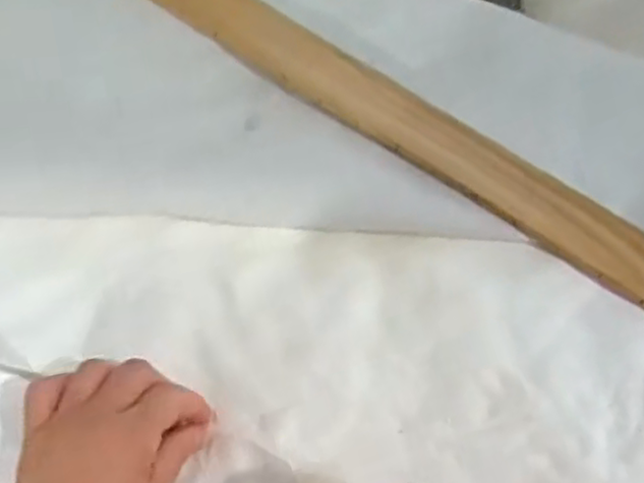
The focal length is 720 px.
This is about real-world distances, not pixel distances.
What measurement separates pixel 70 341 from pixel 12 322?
0.039 metres

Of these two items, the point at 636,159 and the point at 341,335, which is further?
the point at 636,159

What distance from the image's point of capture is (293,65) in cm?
53.9

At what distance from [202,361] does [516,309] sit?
0.669 ft

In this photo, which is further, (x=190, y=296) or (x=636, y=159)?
(x=636, y=159)

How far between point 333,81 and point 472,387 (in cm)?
23.9

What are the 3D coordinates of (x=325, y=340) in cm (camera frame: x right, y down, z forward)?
(0.2, 6.3, 46.0)

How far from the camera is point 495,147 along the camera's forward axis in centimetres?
51.0

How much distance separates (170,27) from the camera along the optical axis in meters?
0.559

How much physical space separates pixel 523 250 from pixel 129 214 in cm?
27.0

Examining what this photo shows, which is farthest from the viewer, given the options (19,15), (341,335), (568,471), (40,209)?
(19,15)

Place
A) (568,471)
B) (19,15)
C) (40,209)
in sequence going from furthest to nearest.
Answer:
(19,15), (40,209), (568,471)

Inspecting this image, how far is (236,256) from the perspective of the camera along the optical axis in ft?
1.598

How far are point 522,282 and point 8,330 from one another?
0.330m

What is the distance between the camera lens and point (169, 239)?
49.7 centimetres

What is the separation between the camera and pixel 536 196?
49.4 cm

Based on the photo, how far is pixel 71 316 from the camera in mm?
471

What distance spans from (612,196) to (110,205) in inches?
14.08

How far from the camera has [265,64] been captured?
1.783 feet

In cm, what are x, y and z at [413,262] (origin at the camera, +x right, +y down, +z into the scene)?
(6.2, 1.5, 48.5)

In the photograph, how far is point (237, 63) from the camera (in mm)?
544

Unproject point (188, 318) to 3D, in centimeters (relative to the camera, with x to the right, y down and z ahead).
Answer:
(-8.6, 5.0, 47.1)

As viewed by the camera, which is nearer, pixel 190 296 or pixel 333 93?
pixel 190 296
